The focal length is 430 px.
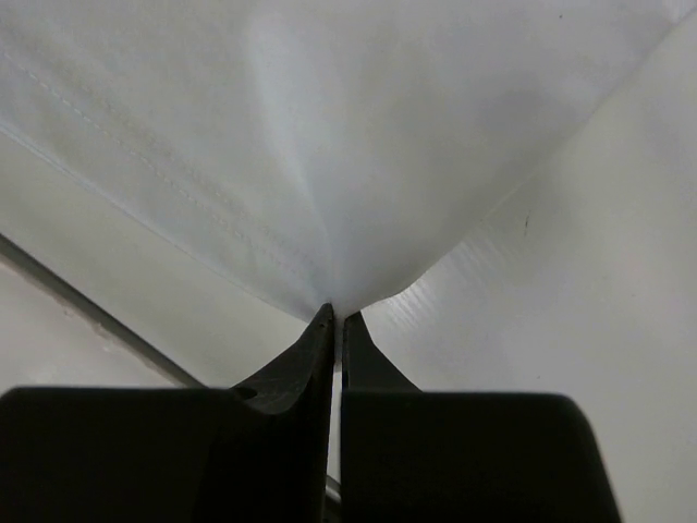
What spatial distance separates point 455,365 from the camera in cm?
28.0

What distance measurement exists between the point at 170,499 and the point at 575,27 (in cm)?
20.6

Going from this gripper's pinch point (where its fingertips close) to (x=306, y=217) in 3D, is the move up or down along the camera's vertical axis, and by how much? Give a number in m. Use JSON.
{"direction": "up", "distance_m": 0.041}

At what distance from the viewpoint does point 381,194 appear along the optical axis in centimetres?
21.7

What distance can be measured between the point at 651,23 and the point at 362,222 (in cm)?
14.9

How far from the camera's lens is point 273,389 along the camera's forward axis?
76 mm

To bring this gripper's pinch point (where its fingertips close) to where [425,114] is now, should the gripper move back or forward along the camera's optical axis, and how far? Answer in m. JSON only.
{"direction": "forward", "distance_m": 0.045}

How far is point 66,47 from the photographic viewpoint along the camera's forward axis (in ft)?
0.642

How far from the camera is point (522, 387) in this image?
28.7 centimetres

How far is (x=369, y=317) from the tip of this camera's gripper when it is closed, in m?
0.115

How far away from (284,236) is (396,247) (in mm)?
62

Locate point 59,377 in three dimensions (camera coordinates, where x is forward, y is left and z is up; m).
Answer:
(0.311, 0.220, -0.088)

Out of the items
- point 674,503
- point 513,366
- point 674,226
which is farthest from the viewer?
point 674,503

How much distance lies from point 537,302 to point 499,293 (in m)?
0.023

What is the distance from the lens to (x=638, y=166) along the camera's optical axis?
0.652 feet

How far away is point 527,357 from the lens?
0.272m

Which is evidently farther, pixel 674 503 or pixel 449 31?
pixel 674 503

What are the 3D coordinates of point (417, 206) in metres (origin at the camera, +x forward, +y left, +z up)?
(0.219, -0.030, 0.027)

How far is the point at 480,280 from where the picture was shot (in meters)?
0.242

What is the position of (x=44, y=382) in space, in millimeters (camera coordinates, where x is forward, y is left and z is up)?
(316, 235, -93)

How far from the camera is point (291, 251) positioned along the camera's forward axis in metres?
0.239

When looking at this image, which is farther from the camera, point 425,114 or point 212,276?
point 212,276

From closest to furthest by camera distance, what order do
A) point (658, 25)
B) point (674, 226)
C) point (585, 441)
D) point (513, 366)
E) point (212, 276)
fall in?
point (585, 441) → point (658, 25) → point (674, 226) → point (212, 276) → point (513, 366)

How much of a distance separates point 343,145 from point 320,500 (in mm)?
163

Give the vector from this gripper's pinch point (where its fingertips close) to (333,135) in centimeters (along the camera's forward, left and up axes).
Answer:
(5.6, 0.6, 7.8)

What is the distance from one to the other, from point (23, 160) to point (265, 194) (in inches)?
5.05
